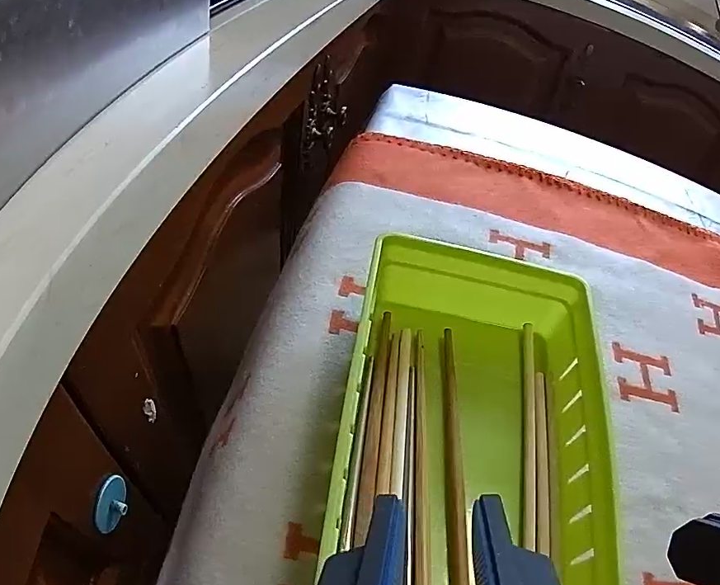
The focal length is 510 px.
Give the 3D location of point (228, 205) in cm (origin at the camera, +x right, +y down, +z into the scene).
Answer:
(-10.3, -7.0, 38.3)

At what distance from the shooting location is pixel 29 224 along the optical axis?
17.5 centimetres

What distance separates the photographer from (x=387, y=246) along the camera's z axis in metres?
0.267

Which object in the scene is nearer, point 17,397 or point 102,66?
point 17,397

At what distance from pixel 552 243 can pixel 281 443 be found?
0.242 m

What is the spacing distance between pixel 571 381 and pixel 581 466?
0.164 ft

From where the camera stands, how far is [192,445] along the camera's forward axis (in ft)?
1.247

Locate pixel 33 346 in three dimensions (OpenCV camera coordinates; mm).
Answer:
(-116, 13, 151)

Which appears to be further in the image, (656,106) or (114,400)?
(656,106)

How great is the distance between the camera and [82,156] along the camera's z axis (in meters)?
0.207

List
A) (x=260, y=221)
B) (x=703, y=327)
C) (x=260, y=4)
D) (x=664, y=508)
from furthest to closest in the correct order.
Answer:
1. (x=260, y=221)
2. (x=260, y=4)
3. (x=703, y=327)
4. (x=664, y=508)

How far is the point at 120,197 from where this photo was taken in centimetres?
19.1

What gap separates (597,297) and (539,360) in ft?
0.287

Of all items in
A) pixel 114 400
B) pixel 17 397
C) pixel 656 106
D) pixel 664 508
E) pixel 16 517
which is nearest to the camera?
pixel 17 397

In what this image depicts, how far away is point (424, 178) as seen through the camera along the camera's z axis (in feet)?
1.262

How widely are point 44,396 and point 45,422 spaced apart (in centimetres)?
4.5

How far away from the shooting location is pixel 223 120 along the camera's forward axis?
0.268 m

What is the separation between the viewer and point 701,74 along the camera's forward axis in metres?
0.698

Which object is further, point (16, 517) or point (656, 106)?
point (656, 106)

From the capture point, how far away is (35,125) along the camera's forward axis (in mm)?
188

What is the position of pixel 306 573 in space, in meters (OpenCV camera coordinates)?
(-0.025, 0.115, 0.188)

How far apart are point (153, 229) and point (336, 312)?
112 millimetres

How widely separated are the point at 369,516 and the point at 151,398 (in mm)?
178
